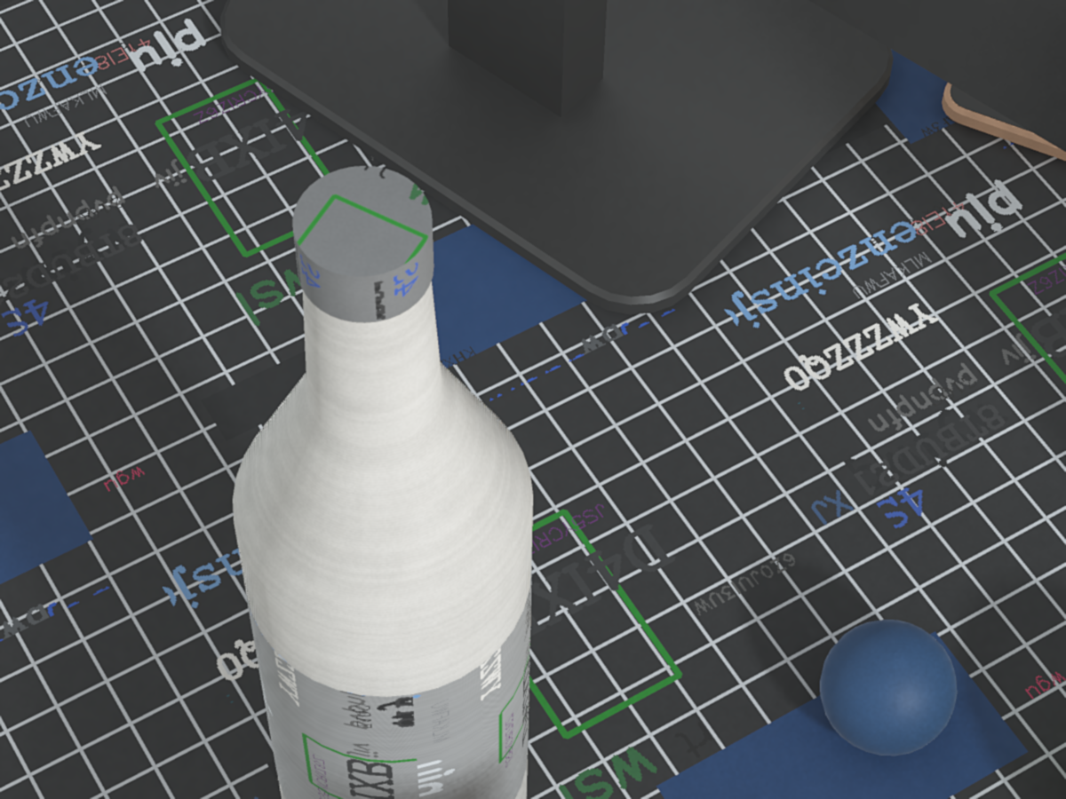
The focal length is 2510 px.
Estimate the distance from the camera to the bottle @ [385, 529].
60 centimetres
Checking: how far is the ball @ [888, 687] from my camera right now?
77 centimetres
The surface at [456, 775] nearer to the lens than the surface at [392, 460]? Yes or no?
no
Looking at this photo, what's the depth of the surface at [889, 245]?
91 centimetres
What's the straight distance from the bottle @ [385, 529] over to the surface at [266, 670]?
9 centimetres
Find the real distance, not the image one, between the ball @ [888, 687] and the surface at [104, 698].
25 centimetres
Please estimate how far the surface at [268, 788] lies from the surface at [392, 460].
24 centimetres
